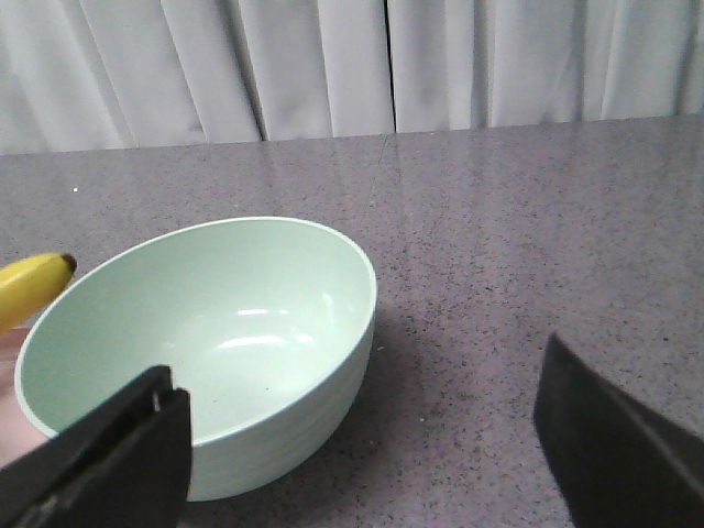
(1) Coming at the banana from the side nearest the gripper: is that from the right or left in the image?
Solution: Right.
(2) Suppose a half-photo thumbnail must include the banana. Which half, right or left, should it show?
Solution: Left.
